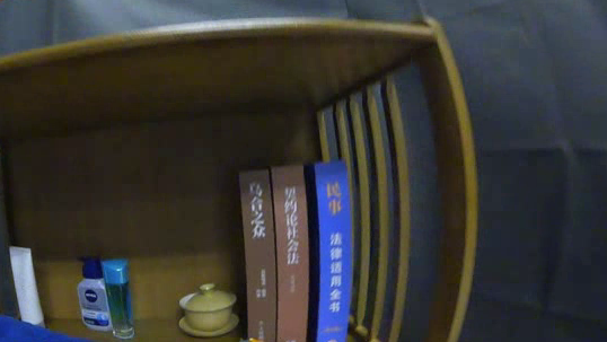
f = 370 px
<question>Work out which of pixel column 449, row 101 and the saucer at column 210, row 309 is closer to the camera.
1) the saucer at column 210, row 309 2) pixel column 449, row 101</question>
<answer>2</answer>
<question>Does the white tube at column 27, row 286 fall at a range of less than 11 inches from the camera?
1) No 2) Yes</question>
<answer>1</answer>
<question>Depth-wise, how much farther is pixel column 317, row 115 than pixel column 202, row 64?
1) 16.6 inches 2) 11.7 inches</question>
<answer>2</answer>
<question>dist the white tube at column 27, row 286 to pixel column 116, row 155?
1) 5.9 inches 2) 3.0 inches 3) 11.4 inches 4) 22.2 inches</question>
<answer>3</answer>
<question>Which is the far one, pixel column 384, row 17 or pixel column 116, row 155?
1) pixel column 384, row 17 2) pixel column 116, row 155</question>
<answer>1</answer>
